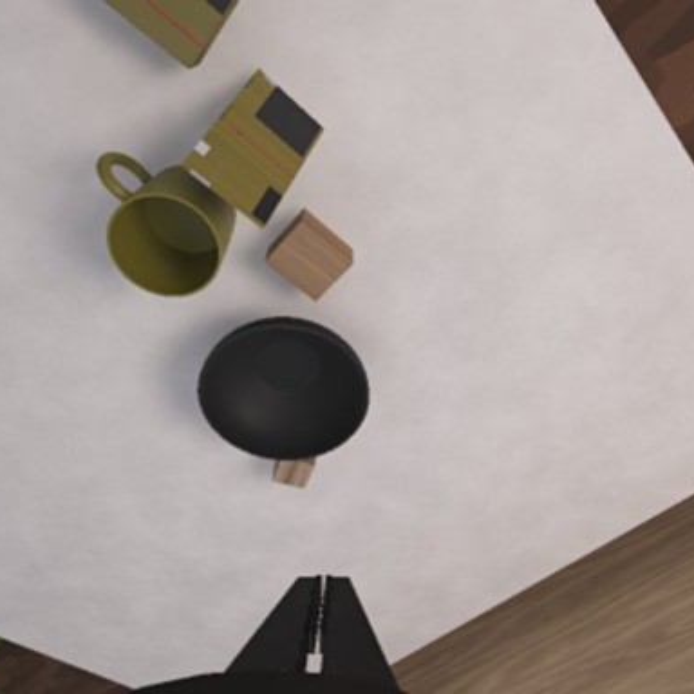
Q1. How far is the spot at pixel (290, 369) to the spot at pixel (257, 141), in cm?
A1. 25.2

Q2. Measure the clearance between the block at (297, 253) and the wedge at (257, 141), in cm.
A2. 3.0

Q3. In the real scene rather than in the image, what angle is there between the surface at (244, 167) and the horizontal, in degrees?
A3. 59

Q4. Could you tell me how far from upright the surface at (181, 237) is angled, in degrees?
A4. 89

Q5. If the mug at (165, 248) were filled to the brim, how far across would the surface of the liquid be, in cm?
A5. 8.1

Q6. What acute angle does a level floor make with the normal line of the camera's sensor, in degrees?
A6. 58

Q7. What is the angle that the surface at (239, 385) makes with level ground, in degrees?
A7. 33

